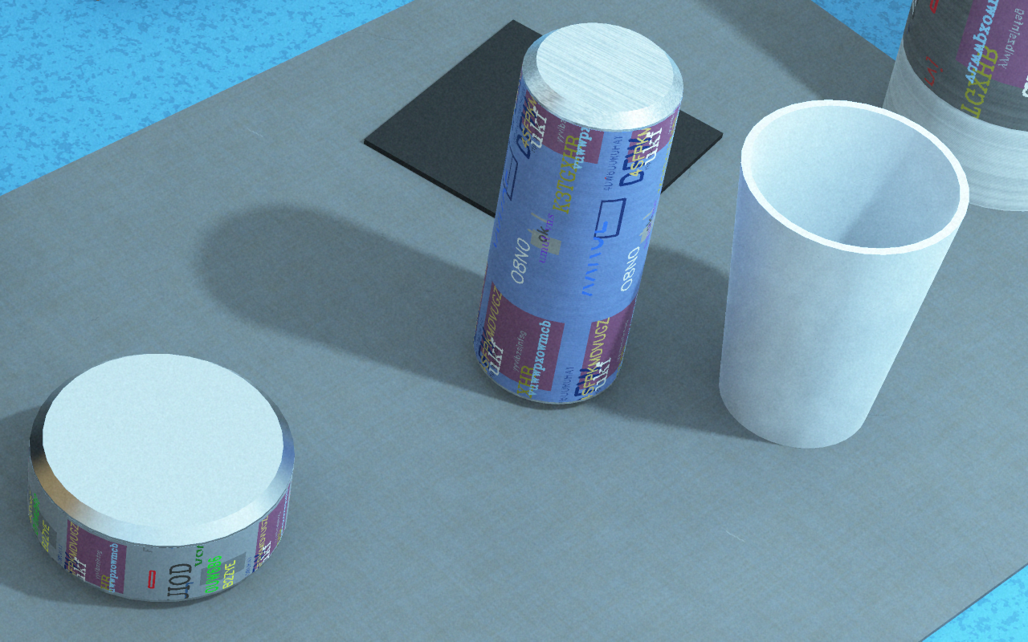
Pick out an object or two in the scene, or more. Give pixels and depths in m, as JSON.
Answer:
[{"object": "cup", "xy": [817, 291], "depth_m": 1.014}]

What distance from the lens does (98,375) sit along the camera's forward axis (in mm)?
1006

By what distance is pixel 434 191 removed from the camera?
1147mm

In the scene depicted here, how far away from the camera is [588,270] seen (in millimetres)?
1026

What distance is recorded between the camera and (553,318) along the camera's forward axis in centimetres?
104.1

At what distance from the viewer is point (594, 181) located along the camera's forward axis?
99.8cm

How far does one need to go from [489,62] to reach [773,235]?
0.227 meters

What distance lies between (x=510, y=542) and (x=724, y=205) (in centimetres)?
19.8

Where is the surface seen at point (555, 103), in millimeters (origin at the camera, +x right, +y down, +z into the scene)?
(13, -69, 986)

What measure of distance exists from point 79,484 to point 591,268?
7.27 inches

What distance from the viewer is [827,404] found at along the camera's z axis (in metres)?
1.058

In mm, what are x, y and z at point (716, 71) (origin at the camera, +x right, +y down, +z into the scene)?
(80, -99, 1221)

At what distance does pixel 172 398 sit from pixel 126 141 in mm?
170

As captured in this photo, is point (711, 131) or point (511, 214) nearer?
point (511, 214)

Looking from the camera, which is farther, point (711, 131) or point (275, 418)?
point (711, 131)

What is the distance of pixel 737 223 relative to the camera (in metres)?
1.034

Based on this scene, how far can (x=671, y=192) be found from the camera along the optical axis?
3.822 feet

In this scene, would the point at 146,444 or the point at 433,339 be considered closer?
the point at 146,444
